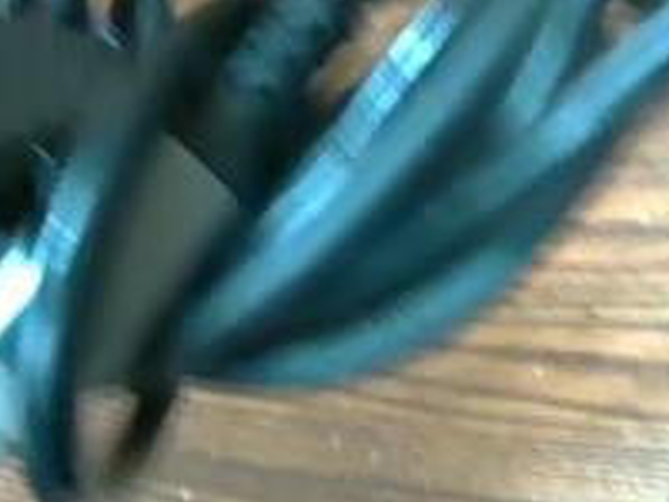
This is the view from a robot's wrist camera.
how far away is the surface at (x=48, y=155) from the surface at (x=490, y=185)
It's about 6.0 cm.
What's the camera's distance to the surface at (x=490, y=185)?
Maybe 8.1 cm.
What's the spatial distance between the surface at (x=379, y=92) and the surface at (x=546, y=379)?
18.2 cm or so.
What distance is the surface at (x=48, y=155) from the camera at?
It's roughly 12.2 cm from the lens.
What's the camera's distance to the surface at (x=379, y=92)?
It's about 8.1 cm away.
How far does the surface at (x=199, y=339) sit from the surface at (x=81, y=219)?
Just about 1.4 cm.
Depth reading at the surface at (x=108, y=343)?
It's about 8.6 cm away.
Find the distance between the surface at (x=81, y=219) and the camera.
Maybe 8.2 cm.
